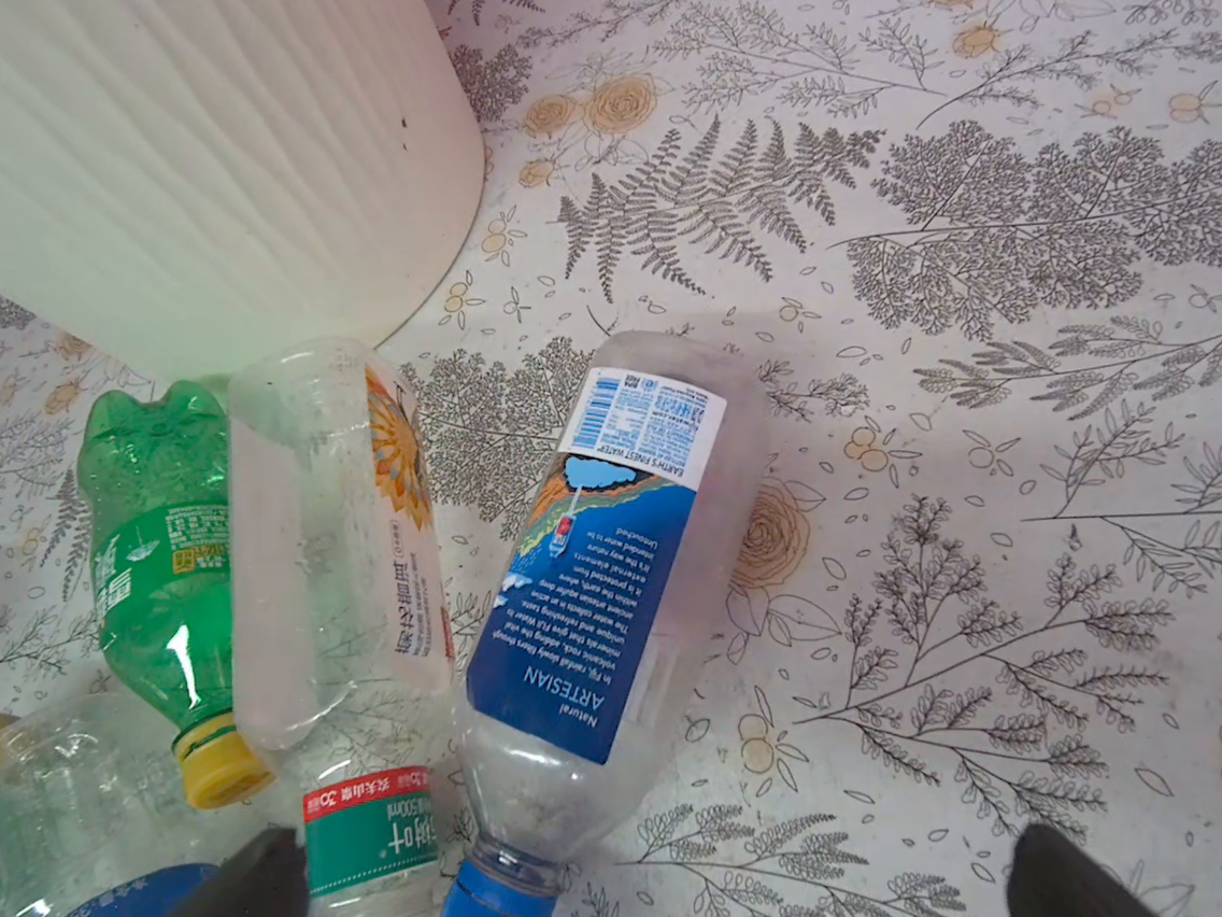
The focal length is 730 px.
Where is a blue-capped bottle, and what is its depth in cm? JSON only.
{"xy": [600, 621], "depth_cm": 20.1}
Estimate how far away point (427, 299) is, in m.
0.360
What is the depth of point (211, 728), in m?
0.245
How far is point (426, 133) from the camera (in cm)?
32.7
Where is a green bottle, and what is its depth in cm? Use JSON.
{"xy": [156, 451], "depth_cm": 28.4}
